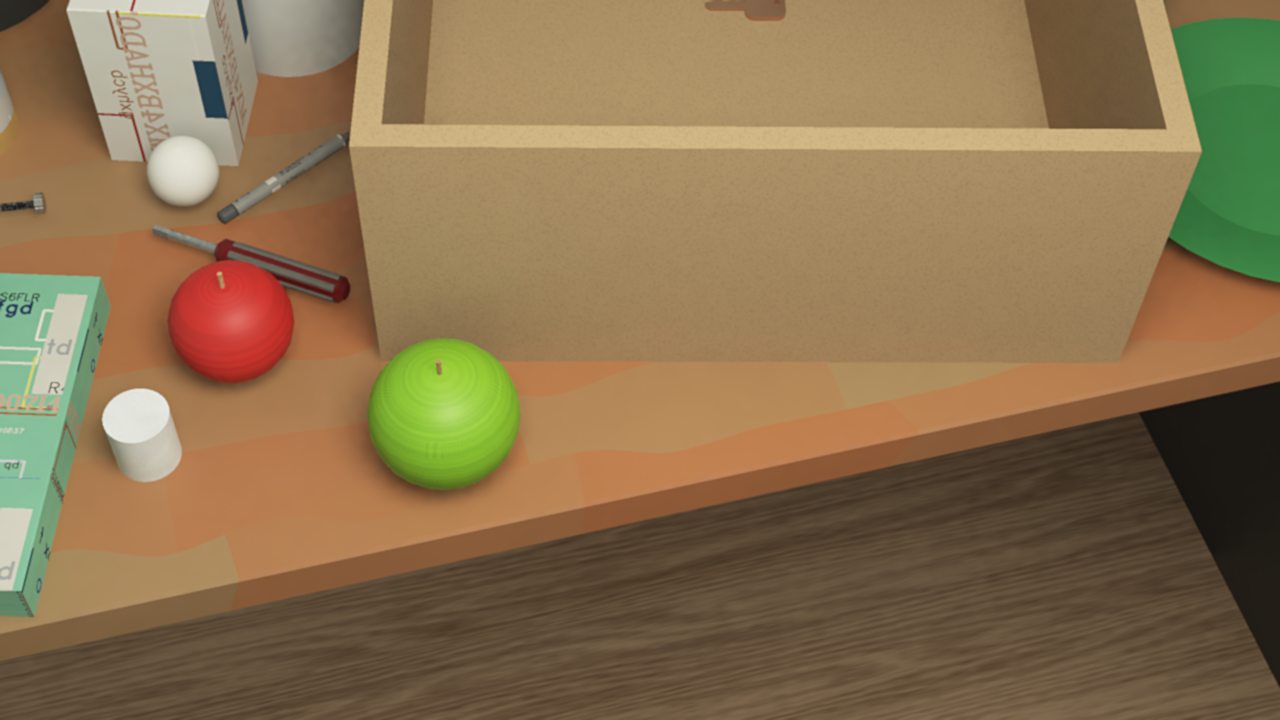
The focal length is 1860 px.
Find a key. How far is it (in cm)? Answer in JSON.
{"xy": [752, 8], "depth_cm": 116.2}
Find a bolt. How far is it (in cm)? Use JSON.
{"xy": [28, 204], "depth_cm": 105.3}
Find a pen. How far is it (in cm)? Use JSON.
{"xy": [283, 178], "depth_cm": 107.0}
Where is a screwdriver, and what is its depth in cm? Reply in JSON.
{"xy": [272, 264], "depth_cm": 102.2}
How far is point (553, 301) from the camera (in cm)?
96.4
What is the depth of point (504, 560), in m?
1.93
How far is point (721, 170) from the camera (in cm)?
88.4
